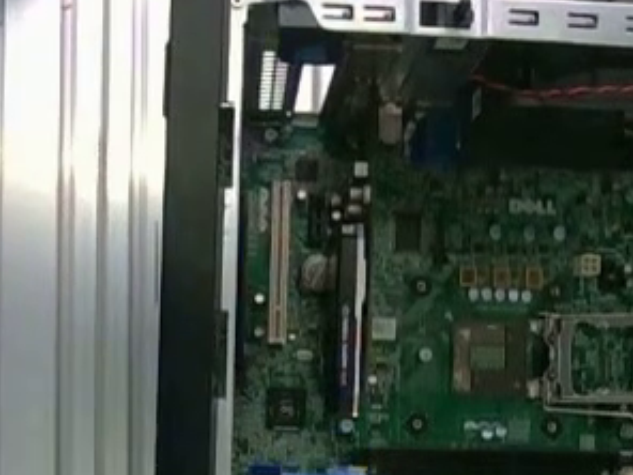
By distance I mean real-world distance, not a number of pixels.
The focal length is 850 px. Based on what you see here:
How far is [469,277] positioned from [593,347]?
8.0 centimetres

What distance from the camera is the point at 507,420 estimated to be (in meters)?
0.456

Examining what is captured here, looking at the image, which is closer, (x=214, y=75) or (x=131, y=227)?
(x=214, y=75)

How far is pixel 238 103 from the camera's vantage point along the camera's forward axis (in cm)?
31.7

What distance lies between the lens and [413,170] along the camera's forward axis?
1.551 feet

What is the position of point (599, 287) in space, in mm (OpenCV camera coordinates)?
(155, 28, 470)

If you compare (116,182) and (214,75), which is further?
(116,182)

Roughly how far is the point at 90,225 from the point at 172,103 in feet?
0.615

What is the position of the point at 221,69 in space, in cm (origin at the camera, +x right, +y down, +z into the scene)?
(-3.4, -5.9, 31.2)

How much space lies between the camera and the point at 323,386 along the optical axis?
45.1 cm

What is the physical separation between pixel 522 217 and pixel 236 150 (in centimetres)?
21.5

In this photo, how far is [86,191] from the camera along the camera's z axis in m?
0.477

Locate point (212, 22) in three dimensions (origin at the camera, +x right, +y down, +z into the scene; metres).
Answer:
(-0.037, -0.076, 0.314)

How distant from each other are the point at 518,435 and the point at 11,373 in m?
0.280

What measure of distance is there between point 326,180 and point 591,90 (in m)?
0.169

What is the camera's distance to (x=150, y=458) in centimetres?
45.7

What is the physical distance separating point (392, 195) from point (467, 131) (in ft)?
0.282

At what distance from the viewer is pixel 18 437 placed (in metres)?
0.452

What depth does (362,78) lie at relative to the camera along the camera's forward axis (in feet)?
1.286

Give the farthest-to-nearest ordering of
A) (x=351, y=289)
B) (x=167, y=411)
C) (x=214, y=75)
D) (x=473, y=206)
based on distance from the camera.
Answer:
1. (x=473, y=206)
2. (x=351, y=289)
3. (x=214, y=75)
4. (x=167, y=411)

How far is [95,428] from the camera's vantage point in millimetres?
456

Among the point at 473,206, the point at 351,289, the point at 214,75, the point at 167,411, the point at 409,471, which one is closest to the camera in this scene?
the point at 167,411

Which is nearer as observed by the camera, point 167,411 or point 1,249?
point 167,411
